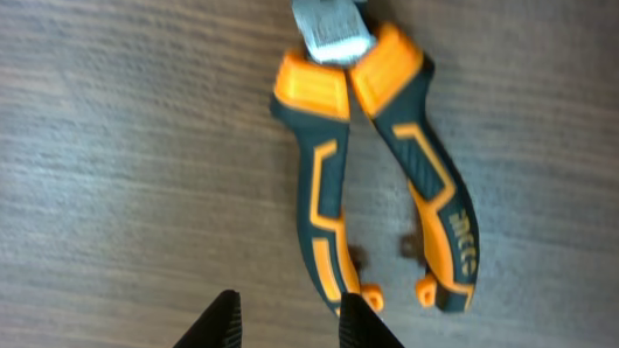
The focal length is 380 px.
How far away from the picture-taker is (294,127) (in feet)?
0.33

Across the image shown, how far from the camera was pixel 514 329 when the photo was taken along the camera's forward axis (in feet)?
0.57

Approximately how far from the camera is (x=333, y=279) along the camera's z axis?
12.5 centimetres

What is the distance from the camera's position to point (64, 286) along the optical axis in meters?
0.16

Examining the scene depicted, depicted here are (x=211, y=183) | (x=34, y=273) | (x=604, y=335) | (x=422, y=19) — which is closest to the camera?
(x=422, y=19)

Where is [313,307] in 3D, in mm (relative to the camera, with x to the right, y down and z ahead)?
(2, 58, 165)

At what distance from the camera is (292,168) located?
12.7 centimetres

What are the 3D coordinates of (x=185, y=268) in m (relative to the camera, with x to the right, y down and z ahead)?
(-0.051, 0.038, 0.152)

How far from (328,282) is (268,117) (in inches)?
2.25

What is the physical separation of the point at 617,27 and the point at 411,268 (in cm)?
10.0

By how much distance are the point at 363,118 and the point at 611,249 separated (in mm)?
111

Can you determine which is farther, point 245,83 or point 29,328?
point 29,328

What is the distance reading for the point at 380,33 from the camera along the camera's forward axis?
90 mm

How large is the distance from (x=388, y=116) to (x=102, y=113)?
3.45 inches

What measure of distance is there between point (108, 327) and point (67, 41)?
0.431 feet

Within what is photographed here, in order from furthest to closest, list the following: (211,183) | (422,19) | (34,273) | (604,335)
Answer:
(604,335)
(34,273)
(211,183)
(422,19)

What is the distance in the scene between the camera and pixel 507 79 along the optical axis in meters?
0.11

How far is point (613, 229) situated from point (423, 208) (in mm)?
82

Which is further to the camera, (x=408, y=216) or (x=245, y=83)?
(x=408, y=216)

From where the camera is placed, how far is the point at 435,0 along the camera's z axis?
0.10m

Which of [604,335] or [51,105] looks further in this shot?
[604,335]

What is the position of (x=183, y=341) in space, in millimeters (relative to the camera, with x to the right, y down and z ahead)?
(-22, 30, 66)

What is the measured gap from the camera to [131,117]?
0.12 metres
